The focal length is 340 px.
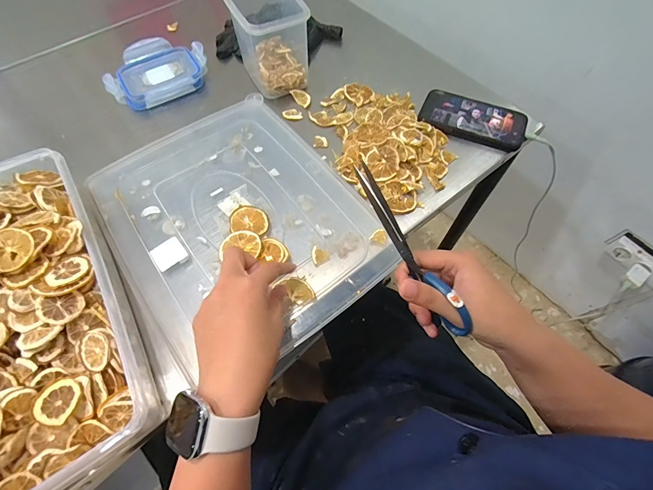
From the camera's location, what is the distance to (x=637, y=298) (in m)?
0.900

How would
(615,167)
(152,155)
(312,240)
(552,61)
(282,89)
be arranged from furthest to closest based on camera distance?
(552,61), (615,167), (282,89), (152,155), (312,240)

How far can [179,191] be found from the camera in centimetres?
44.6

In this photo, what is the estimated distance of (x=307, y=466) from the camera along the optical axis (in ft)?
1.387

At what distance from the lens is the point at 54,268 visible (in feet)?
1.103

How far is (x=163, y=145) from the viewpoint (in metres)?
0.484

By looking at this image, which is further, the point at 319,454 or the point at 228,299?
the point at 319,454

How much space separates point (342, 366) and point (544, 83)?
0.952m

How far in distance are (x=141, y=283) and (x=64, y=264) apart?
0.074m

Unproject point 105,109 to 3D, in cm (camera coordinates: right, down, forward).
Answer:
(-35.4, -21.7, 53.5)

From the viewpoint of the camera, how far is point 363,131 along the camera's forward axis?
1.623ft

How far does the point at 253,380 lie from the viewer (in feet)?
0.845

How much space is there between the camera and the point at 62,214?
37.5 cm

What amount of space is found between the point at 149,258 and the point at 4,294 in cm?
13.0

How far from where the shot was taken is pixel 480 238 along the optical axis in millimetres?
1185

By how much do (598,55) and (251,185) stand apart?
0.901 metres

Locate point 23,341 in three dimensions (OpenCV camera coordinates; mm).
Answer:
(-284, 91, 314)

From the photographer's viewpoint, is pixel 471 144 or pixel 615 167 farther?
pixel 615 167

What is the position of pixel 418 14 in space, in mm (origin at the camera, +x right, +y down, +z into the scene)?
(323, -805, 1172)

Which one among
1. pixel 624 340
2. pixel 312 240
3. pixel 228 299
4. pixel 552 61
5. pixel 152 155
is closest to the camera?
pixel 228 299

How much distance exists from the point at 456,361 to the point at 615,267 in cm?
67.3

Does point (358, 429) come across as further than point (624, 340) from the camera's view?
No

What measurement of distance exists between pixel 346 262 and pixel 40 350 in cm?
31.5
